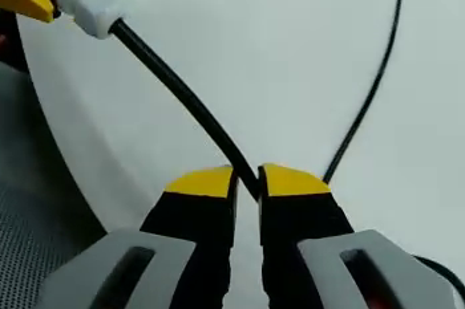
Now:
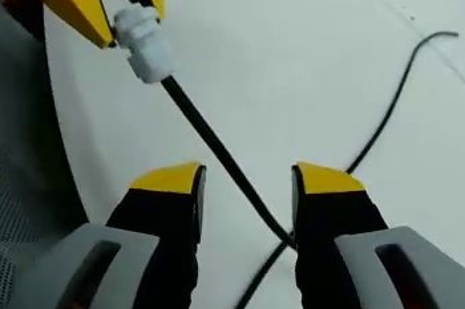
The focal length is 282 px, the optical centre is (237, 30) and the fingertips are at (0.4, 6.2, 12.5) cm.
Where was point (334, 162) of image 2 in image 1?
[343, 105]
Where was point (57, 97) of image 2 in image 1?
[49, 114]
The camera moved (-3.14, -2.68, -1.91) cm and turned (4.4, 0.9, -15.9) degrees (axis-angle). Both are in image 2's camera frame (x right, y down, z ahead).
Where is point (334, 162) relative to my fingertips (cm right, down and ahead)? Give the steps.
Same point in image 1: (343, 105)
Lens distortion: too large to triangulate
Depth ≈ 26.5 cm
Right of the camera ≈ 10.4 cm
Down from the camera ≈ 14.2 cm
From the fingertips = (right, down, depth) - fingertips = (10.4, 14.2, 26.5) - (0.4, 6.2, 12.5) = (10.0, 8.0, 14.0) cm
Is that point where the fingertips would close? no
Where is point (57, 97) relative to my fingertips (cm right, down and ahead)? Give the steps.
Same point in image 1: (49, 114)
Lens distortion: too large to triangulate
Depth ≈ 26.2 cm
Right of the camera ≈ -20.0 cm
Down from the camera ≈ 7.5 cm
From the fingertips = (right, down, depth) - fingertips = (-20.0, 7.5, 26.2) - (0.4, 6.2, 12.5) = (-20.4, 1.3, 13.7) cm
Is that point where the fingertips would close? no
